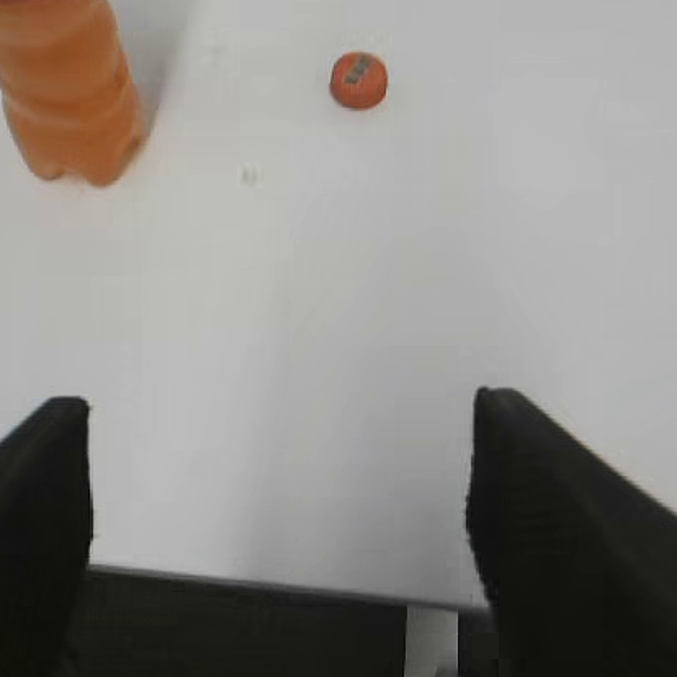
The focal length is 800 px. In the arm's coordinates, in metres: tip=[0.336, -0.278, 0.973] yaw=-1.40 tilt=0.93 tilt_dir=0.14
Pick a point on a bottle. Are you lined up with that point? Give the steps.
Bottle: pixel (59, 74)
Where the gripper would land, going straight down: (255, 624)
Gap right in the picture ≈ -0.079 m
Gap up in the picture ≈ 0.191 m
Picture right, in the arm's axes = (cos(yaw), sin(yaw)) = (cos(-1.40), sin(-1.40)) = (0.170, -0.985)
Picture up, in the arm's axes = (-sin(yaw), cos(yaw)) = (0.985, 0.170)
Move = gap right × picture right + gap up × picture up = -0.079 × (0.170, -0.985) + 0.191 × (0.985, 0.170) = (0.175, 0.110) m
Goal = tip + move = (0.336, -0.278) + (0.175, 0.110) = (0.511, -0.168) m
Distance to move = √(0.175² + 0.110²) = 0.207 m
Lined up (within 0.02 m)? 0.207 ≥ 0.02, so no
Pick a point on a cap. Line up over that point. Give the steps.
Cap: pixel (357, 80)
Where the gripper would land, going straight down: (255, 624)
Gap right in the picture ≈ 0.050 m
Gap up in the picture ≈ 0.249 m
Picture right, in the arm's axes = (cos(yaw), sin(yaw)) = (cos(-1.40), sin(-1.40)) = (0.170, -0.985)
Picture up, in the arm's axes = (-sin(yaw), cos(yaw)) = (0.985, 0.170)
Move = gap right × picture right + gap up × picture up = 0.050 × (0.170, -0.985) + 0.249 × (0.985, 0.170) = (0.254, -0.007) m
Goal = tip + move = (0.336, -0.278) + (0.254, -0.007) = (0.590, -0.285) m
Distance to move = √(0.254² + (-0.007)²) = 0.254 m
Lined up before the move (within 0.02 m)? 0.254 ≥ 0.02, so no
